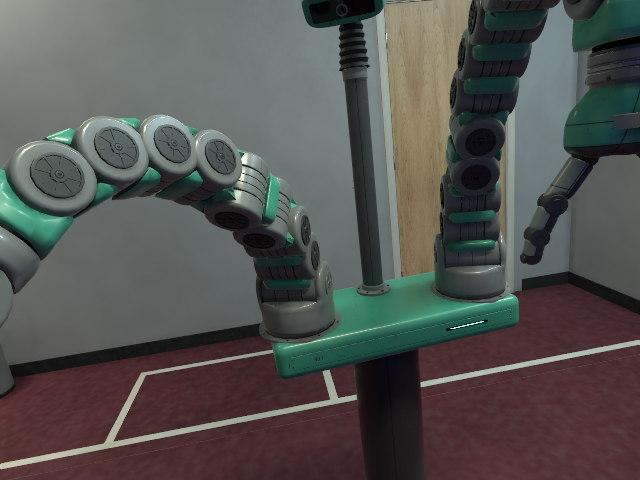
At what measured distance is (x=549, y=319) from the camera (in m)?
2.500

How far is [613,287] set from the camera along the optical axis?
2603 mm

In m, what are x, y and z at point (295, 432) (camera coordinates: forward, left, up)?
(1.786, 0.110, -0.865)

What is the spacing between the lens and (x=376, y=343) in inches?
33.08

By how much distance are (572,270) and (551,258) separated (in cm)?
18.3

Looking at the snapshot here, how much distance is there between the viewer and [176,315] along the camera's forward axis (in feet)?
8.605

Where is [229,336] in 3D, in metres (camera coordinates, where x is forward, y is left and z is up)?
(2.702, 0.615, -0.656)

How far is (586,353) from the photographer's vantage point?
83.09 inches

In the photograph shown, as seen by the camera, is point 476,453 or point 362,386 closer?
point 362,386

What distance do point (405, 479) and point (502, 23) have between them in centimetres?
103.5

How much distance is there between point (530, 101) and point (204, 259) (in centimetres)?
238.6

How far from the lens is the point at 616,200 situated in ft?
8.152

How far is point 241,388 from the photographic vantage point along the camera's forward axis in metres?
2.159

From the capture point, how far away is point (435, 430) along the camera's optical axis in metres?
1.701

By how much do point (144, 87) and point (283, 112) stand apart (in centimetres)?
80.6

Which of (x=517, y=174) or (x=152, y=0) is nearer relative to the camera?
(x=152, y=0)

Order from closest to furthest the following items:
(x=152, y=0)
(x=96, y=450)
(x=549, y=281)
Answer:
(x=96, y=450)
(x=152, y=0)
(x=549, y=281)

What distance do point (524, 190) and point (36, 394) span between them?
3.370 m

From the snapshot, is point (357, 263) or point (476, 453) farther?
point (357, 263)

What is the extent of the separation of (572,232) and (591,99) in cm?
300.3

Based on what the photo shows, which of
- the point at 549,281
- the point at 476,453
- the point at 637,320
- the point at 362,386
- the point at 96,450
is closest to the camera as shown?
the point at 362,386

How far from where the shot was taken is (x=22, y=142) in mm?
2261

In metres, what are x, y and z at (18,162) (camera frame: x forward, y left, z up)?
(0.382, 0.290, 0.075)
